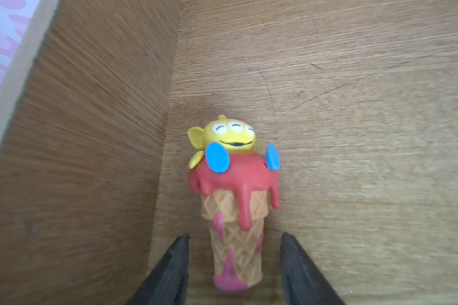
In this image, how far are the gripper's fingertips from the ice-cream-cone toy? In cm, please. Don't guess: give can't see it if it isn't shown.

3.2 cm

